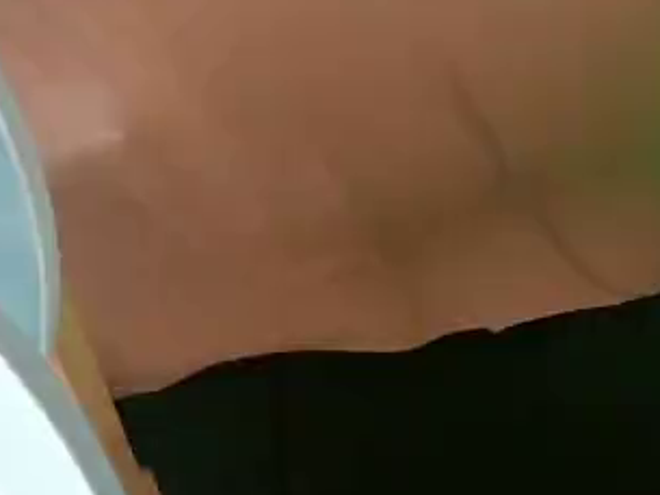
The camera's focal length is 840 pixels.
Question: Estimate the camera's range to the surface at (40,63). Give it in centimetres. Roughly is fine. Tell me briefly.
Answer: 44cm, roughly.

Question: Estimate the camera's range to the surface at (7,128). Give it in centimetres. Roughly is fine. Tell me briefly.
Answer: 18cm, roughly.

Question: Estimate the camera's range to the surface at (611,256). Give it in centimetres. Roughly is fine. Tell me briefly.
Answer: 63cm, roughly.

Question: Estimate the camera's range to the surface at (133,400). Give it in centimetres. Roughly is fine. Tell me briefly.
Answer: 80cm, roughly.

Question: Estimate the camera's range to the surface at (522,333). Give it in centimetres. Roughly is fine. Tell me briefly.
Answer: 71cm, roughly.

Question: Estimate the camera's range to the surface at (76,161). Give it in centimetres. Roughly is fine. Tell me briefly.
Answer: 51cm, roughly.

